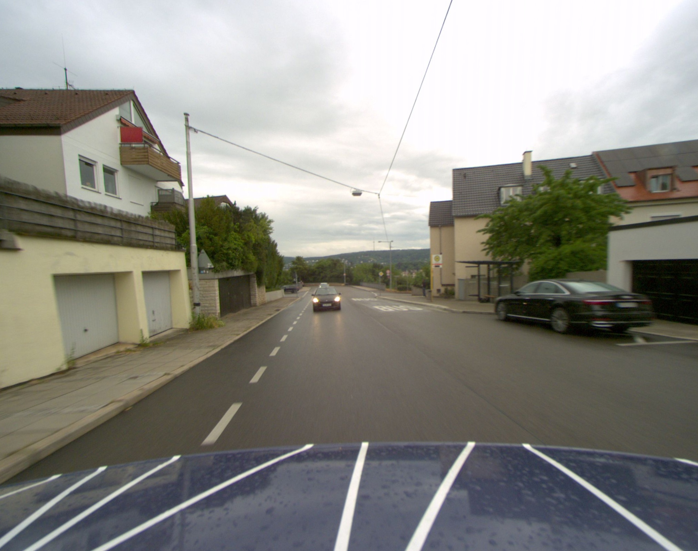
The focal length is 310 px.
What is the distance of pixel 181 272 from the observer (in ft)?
40.9

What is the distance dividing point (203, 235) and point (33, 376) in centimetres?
986

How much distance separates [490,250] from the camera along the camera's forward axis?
20.2 m

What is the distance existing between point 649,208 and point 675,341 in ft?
64.7

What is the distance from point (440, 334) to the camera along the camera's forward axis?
9.21 metres

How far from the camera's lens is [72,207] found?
7.50 metres

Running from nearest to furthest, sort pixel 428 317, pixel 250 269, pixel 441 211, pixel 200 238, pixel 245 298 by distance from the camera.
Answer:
1. pixel 428 317
2. pixel 200 238
3. pixel 250 269
4. pixel 245 298
5. pixel 441 211

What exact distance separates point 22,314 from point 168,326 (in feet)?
20.4

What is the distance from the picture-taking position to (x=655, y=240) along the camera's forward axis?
31.9 ft

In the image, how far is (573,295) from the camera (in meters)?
7.96

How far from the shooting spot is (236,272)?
1959 cm

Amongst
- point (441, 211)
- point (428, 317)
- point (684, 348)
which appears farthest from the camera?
point (441, 211)

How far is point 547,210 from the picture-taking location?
15.0m

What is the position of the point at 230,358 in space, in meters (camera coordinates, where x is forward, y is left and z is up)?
(7.90, 2.91, -2.06)

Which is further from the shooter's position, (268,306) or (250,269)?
(268,306)

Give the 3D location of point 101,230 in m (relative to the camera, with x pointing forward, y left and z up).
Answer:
(8.33, 6.19, 1.12)

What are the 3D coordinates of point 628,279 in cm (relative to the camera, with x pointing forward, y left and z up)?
(1075, -1009, -15)

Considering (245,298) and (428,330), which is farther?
(245,298)

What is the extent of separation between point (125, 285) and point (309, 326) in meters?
6.14

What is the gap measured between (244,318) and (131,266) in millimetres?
8610

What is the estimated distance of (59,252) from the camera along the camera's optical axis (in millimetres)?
6762

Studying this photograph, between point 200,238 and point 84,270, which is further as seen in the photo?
point 200,238

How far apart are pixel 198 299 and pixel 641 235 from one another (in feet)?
53.1
